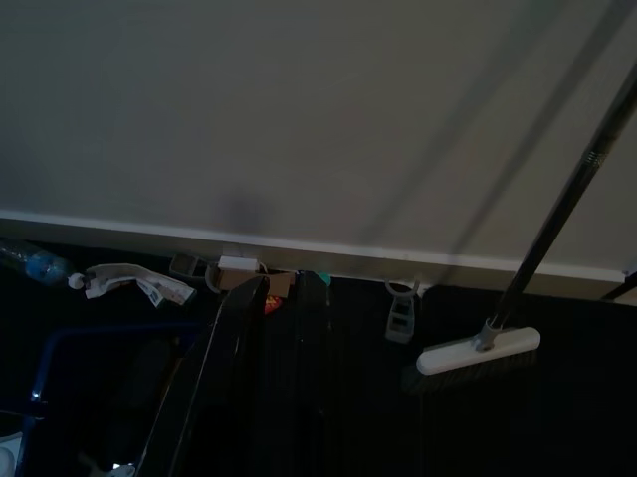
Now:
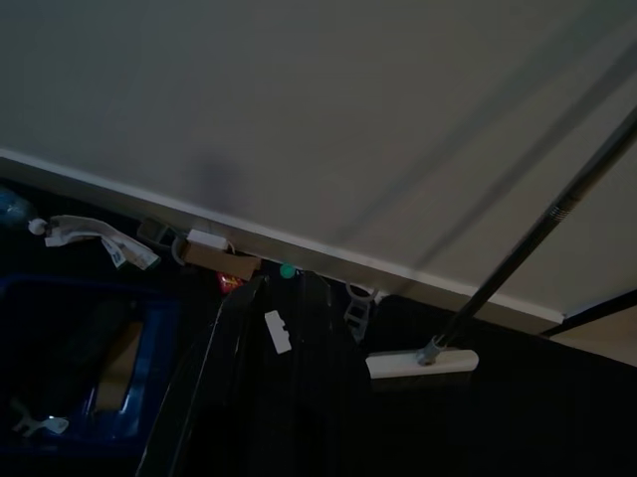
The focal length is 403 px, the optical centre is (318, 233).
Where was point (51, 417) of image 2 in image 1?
[117, 466]
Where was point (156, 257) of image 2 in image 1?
[192, 290]
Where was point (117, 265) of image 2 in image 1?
[156, 305]
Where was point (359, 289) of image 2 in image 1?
[399, 285]
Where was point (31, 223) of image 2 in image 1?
[70, 278]
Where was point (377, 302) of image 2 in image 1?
[421, 295]
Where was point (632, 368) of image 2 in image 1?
out of view
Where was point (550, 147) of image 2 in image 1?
[571, 94]
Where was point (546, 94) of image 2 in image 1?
[555, 38]
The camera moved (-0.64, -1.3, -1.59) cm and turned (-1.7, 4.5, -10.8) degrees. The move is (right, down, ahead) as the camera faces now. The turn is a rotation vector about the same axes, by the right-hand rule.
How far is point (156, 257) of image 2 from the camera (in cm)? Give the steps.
In image 1: (192, 290)
Lens distortion: small
Corrected for the turn = (192, 290) rotated by (1.7, -4.5, 10.8) degrees = (149, 251)
Parallax in x = 149 − 156 = -7 px, too small to triangulate
Depth ≈ 80.3 cm
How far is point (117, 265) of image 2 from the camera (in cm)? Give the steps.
In image 1: (156, 305)
Lens distortion: small
Corrected for the turn = (156, 305) rotated by (1.7, -4.5, 10.8) degrees = (109, 260)
Parallax in x = 109 − 117 = -8 px, too small to triangulate
Depth ≈ 75.5 cm
